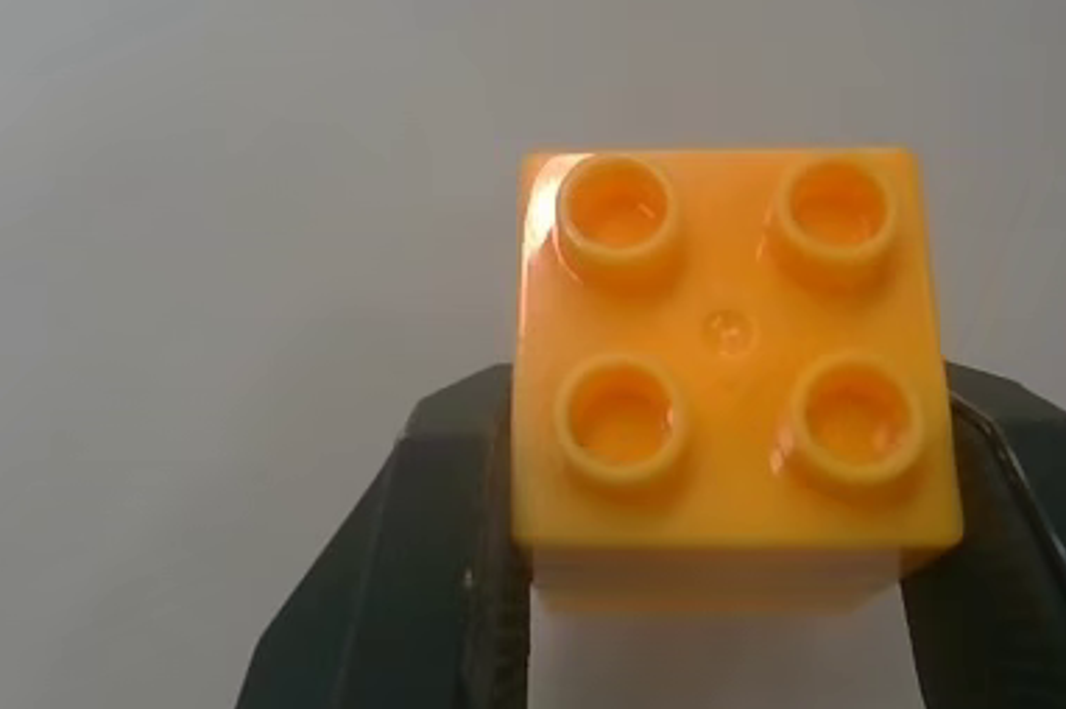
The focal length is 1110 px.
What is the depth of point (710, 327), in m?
0.083
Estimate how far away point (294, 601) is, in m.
0.069
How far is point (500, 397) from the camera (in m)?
0.092
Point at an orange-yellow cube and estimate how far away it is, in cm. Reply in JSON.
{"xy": [729, 434], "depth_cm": 7.9}
